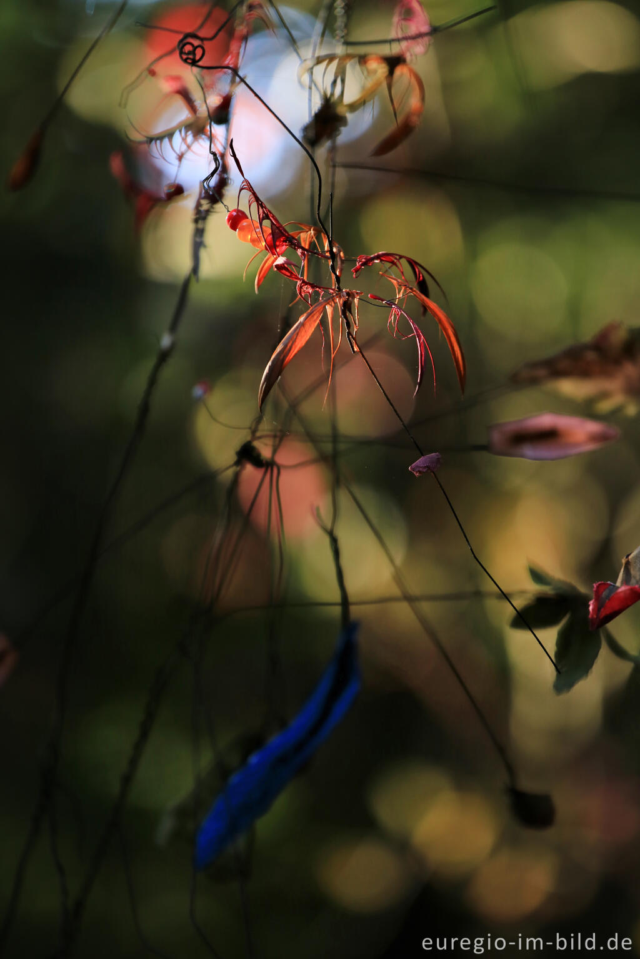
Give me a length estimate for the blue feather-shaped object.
roughly 0.09 metres
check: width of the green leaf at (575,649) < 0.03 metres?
yes
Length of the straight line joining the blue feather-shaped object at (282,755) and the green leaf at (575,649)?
roughly 0.10 metres
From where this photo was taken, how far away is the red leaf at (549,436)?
roughly 0.27 metres
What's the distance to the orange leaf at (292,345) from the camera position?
roughly 0.22 metres
